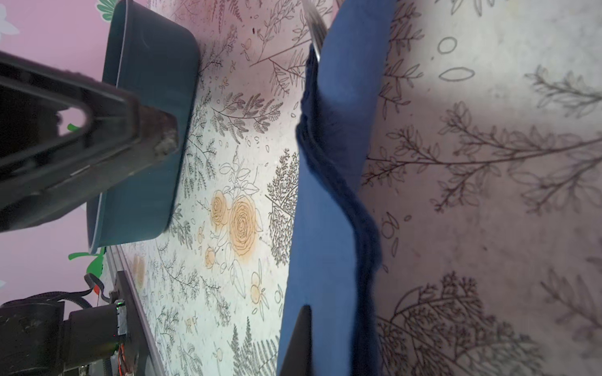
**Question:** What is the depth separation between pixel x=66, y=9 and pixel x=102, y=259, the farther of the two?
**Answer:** 146 millimetres

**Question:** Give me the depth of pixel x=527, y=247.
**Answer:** 73 millimetres

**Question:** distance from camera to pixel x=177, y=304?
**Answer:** 285 millimetres

